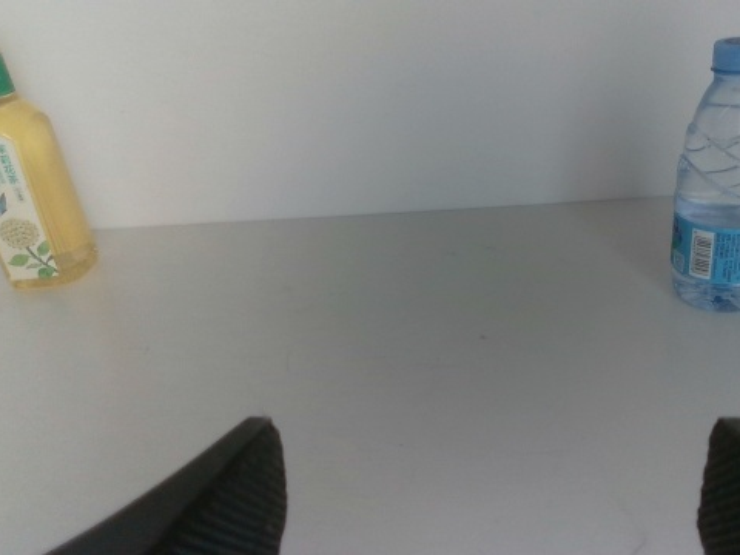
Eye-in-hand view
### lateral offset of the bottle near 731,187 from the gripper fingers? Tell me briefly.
I'd say 15.1 cm right.

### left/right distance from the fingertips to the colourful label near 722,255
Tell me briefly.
Estimate: 15.1 cm right.

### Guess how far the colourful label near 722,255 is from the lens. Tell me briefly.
Roughly 41.8 cm.

